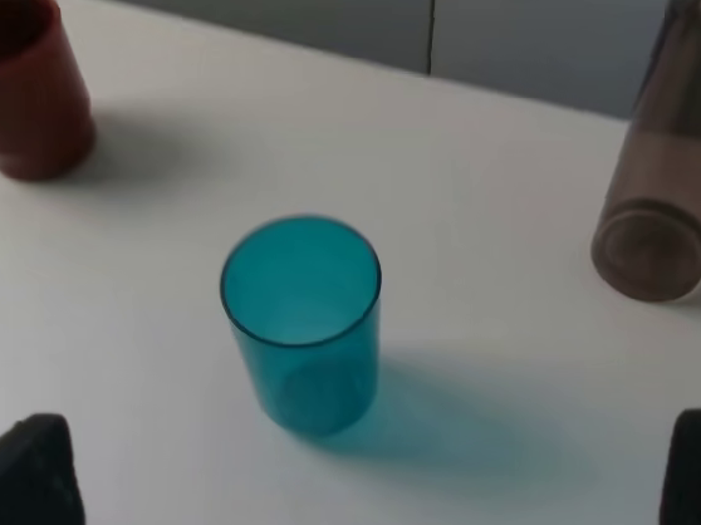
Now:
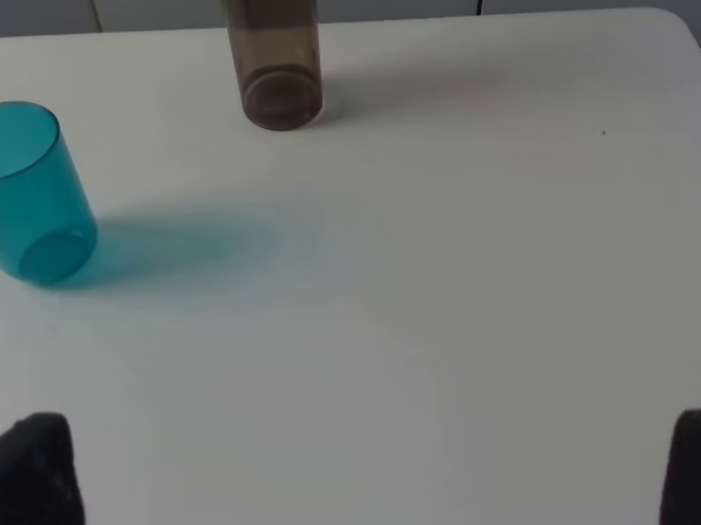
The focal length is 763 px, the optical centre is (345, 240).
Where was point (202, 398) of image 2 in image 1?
out of view
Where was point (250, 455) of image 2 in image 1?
out of view
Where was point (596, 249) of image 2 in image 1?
out of view
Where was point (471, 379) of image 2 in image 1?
out of view
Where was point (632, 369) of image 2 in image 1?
out of view
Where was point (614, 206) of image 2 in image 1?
out of view
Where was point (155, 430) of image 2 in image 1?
out of view
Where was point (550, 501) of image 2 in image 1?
out of view
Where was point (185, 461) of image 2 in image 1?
out of view
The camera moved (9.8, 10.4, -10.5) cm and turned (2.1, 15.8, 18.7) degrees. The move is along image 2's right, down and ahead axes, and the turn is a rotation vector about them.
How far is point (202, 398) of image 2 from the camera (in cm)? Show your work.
Match in image 1: out of view, so can't triangulate
Estimated depth ~ 42.6 cm
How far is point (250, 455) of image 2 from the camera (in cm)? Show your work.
Match in image 1: out of view, so can't triangulate
Estimated depth ~ 40.2 cm
